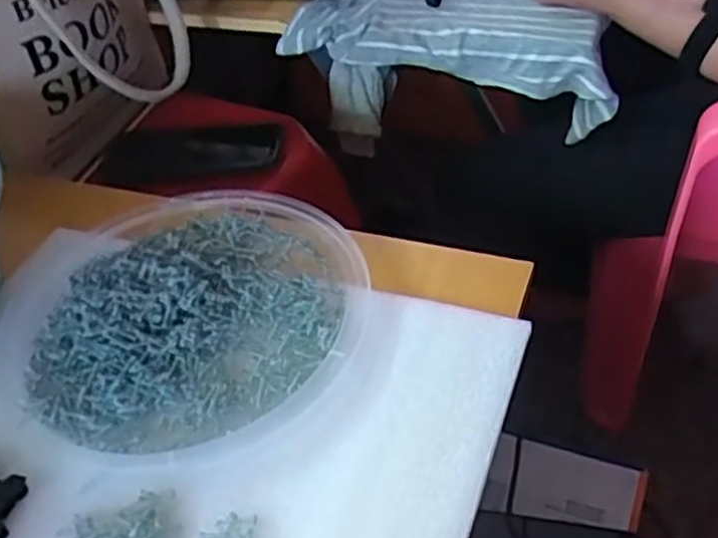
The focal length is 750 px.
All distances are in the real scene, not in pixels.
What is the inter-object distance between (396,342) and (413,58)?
12.68 inches

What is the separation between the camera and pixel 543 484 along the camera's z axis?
2.465 feet

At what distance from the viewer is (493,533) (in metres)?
0.737

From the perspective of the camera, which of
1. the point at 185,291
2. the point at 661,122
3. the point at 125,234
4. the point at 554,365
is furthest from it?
the point at 554,365

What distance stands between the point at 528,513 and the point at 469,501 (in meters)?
0.357

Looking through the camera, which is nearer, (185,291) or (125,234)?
(185,291)

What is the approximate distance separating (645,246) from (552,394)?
42.5cm

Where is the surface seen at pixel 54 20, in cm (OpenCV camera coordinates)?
(-25.1, -20.8, 65.7)

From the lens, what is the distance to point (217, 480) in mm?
441

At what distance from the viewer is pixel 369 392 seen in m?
0.478

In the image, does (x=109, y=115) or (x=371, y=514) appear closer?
(x=371, y=514)

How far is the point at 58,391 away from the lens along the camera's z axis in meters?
0.497

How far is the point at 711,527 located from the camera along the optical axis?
86.4 centimetres

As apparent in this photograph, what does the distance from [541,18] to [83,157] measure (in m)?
0.470

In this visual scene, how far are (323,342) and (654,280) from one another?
0.461m

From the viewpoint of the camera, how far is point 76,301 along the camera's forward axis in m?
0.534

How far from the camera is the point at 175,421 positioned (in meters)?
0.472

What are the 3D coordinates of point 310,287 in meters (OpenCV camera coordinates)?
(-0.032, 0.013, 0.535)

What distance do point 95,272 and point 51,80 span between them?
0.236 meters

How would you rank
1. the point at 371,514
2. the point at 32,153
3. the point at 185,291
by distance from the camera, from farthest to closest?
the point at 32,153, the point at 185,291, the point at 371,514

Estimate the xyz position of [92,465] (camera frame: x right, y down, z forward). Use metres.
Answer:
(-0.154, 0.116, 0.458)

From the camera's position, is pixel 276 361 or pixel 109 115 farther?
pixel 109 115

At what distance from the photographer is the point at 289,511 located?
16.81 inches
